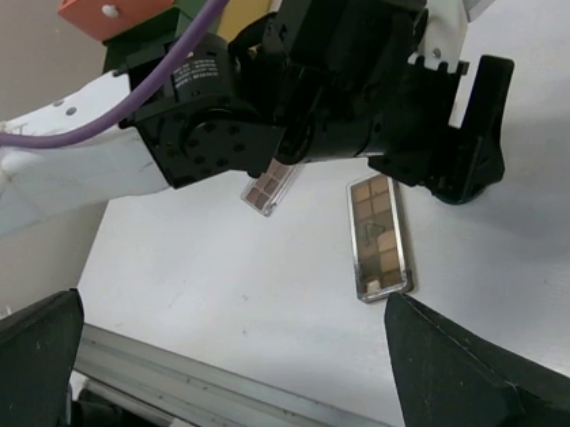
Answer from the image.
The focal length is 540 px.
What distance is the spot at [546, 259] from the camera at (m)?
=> 0.417 m
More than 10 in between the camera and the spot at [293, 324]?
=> yes
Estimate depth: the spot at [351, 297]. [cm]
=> 51.3 cm
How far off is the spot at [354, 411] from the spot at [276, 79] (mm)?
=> 305 mm
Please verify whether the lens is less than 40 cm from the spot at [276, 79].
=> yes
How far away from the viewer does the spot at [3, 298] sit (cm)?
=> 81.5 cm
